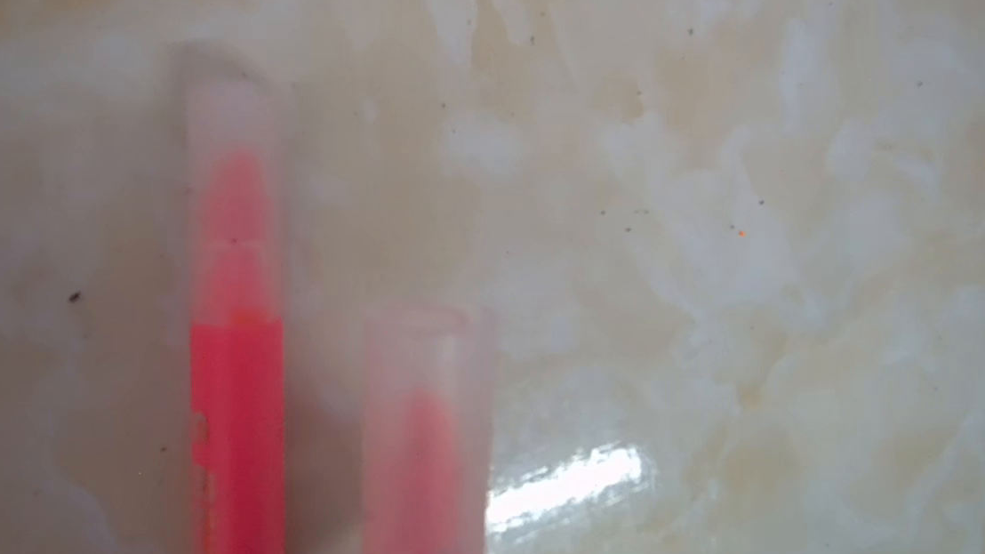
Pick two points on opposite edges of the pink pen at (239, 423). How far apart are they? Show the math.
Physical size: about 1.4 cm
Endpoints: (193, 425), (283, 423)
Size in the image = sqrt((283 - 193)^2 + (425 - 423)^2) = 90 px
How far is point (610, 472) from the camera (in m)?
0.128
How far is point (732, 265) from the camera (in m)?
0.132
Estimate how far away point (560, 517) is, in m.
0.126
